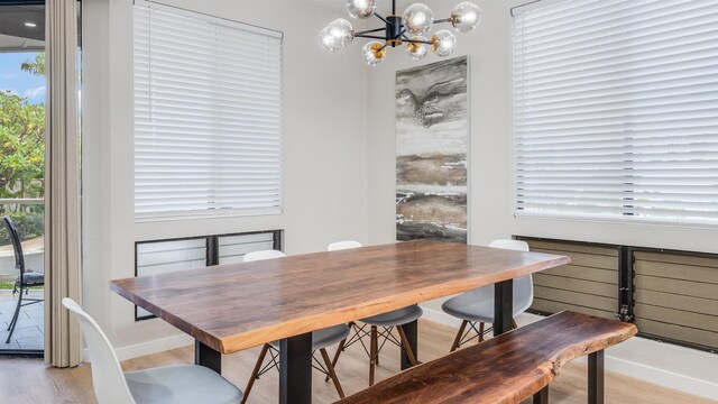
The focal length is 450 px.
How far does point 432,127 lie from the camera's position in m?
4.13

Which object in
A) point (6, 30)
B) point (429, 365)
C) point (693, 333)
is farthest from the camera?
point (6, 30)

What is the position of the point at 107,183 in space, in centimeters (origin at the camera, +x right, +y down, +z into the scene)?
(-178, -13, 321)

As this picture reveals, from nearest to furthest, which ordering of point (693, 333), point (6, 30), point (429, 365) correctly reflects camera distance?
point (429, 365) → point (693, 333) → point (6, 30)

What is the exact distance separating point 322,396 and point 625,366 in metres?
2.00

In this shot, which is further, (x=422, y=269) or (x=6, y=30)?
(x=6, y=30)

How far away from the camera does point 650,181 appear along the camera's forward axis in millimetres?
2896

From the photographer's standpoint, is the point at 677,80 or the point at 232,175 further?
the point at 232,175

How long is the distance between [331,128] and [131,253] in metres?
2.12

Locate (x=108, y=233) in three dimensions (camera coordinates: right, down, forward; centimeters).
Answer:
(-178, 23, 322)

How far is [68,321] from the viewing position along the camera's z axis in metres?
3.05

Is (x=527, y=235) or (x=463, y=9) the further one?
(x=527, y=235)

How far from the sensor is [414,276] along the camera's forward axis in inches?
78.6

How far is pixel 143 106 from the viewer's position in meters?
3.36

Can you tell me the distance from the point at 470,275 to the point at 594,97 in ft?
6.24

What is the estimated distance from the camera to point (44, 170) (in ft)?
10.1

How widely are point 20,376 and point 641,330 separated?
400 centimetres

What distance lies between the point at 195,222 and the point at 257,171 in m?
0.70

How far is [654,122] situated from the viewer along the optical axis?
2877 mm

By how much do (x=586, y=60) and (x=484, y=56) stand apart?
0.82m

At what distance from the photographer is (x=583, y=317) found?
8.52ft

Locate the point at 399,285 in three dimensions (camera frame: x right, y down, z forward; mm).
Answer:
(164, 335, 1819)

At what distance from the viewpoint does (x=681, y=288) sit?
2.74 meters
